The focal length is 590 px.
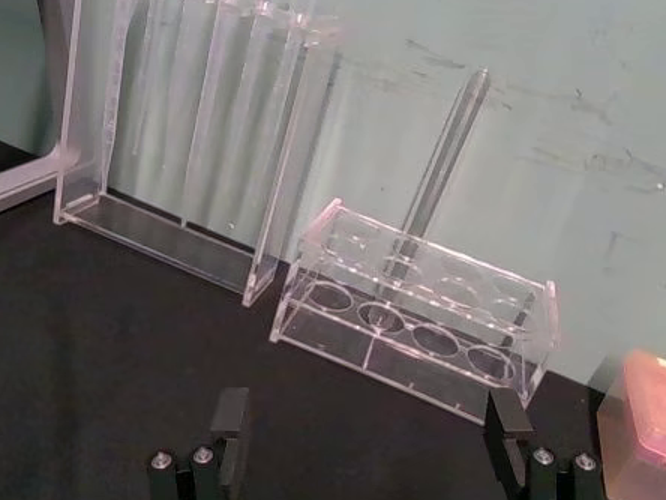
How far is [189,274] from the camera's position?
15.86 inches

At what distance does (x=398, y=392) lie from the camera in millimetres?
358

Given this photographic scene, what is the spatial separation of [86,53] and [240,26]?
103 mm

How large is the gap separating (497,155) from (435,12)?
98 millimetres

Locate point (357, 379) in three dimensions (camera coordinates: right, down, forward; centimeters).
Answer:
(1.5, 7.7, 35.9)

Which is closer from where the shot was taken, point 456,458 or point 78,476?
point 78,476

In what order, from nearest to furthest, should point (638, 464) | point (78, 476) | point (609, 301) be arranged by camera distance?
point (78, 476), point (638, 464), point (609, 301)

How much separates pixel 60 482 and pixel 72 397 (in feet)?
0.160

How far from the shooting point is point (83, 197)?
43.4 cm

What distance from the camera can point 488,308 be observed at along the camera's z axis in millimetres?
415

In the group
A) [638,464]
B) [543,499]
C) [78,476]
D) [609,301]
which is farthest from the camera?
[609,301]

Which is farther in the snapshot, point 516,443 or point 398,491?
point 398,491

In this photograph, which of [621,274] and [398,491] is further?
[621,274]

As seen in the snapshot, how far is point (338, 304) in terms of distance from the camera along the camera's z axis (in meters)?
0.407

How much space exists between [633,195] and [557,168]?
49 millimetres

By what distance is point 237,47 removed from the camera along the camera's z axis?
0.390 meters

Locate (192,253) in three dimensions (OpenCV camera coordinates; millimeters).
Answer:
(-100, 2, 425)

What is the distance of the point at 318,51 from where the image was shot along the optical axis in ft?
1.089

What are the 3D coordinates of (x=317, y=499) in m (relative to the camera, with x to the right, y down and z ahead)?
(-0.007, 0.117, 0.283)

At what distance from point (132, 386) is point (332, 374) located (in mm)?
114

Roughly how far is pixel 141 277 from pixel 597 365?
319mm

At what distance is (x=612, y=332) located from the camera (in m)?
0.403

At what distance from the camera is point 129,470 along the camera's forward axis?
0.267m
